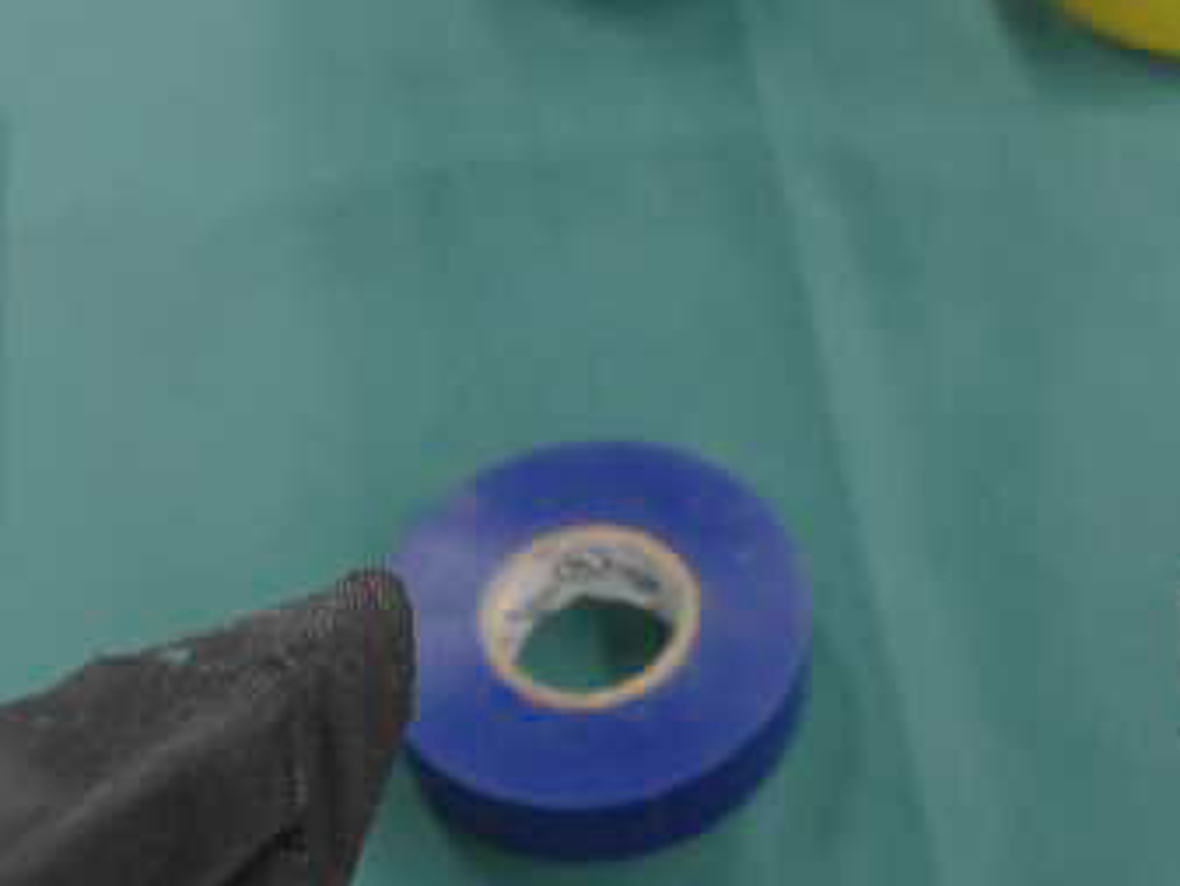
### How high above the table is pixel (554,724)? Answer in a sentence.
It's 0.8 inches up.

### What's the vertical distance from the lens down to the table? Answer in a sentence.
It's 13.3 inches up.

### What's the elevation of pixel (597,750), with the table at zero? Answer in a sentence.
It's 0.8 inches up.

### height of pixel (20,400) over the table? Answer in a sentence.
Its height is 0.0 inches.

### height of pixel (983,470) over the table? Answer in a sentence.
Its height is 0.0 inches.

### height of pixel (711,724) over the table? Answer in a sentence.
It's 0.8 inches up.

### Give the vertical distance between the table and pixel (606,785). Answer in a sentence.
Its height is 0.8 inches.

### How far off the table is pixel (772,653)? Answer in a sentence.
It's 0.8 inches up.

